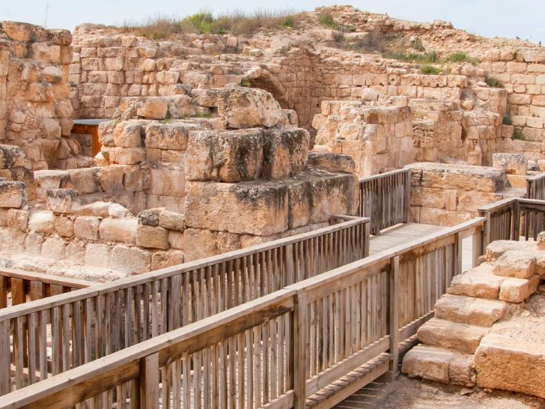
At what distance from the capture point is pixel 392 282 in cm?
594

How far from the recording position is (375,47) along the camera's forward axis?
1027 inches

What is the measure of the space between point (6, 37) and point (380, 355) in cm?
1328

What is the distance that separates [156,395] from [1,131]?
12.8m

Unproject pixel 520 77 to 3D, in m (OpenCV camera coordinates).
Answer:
(6.26, -3.20, 22.50)

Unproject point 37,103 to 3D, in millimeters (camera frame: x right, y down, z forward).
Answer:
(-4376, -1869, 16275)

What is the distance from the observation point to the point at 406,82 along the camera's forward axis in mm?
22490

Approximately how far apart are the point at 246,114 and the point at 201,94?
1437 mm

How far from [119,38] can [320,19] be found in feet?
25.0

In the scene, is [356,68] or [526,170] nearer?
[526,170]

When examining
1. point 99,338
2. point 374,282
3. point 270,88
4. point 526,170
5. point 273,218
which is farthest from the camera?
point 270,88

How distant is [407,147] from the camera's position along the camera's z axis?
54.7ft

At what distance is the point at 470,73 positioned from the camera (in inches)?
898

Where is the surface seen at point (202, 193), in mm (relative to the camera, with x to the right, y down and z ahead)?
(-559, -86, 7005)

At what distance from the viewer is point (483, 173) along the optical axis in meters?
13.3

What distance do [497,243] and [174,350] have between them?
4.81m

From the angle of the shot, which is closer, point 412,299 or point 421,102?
point 412,299

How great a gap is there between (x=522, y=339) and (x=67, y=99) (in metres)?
13.2

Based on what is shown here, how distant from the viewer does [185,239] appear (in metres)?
7.21

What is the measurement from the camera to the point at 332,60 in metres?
24.1

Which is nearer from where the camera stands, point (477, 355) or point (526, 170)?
point (477, 355)

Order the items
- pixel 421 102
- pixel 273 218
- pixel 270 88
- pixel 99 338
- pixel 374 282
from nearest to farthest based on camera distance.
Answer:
1. pixel 99 338
2. pixel 374 282
3. pixel 273 218
4. pixel 421 102
5. pixel 270 88

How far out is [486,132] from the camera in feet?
65.5
